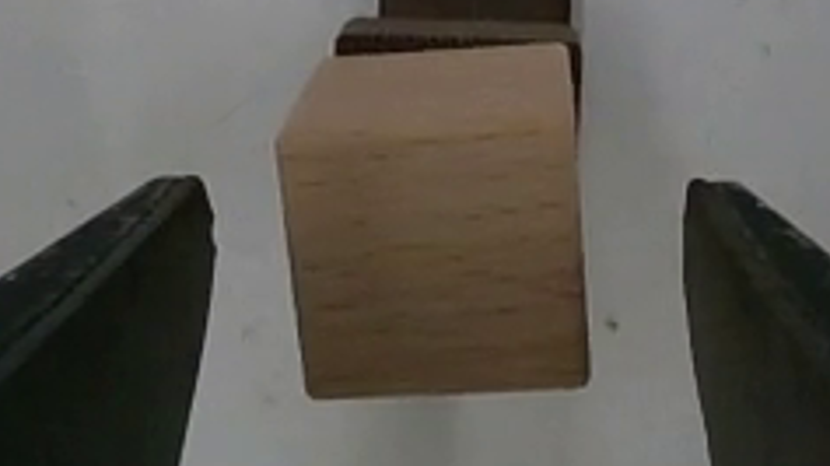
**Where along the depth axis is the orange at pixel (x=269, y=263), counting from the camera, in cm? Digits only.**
Not in frame.

